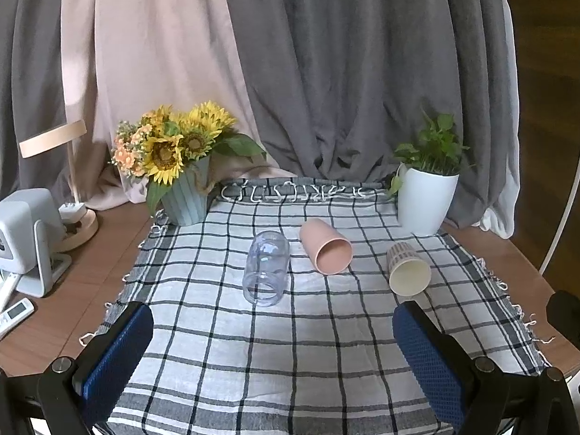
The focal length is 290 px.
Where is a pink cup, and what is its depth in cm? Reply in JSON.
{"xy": [326, 247], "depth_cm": 52.5}
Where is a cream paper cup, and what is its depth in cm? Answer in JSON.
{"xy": [407, 269], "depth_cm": 43.3}
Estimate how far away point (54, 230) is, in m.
0.471
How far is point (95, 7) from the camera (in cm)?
48.7
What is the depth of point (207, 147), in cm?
52.7
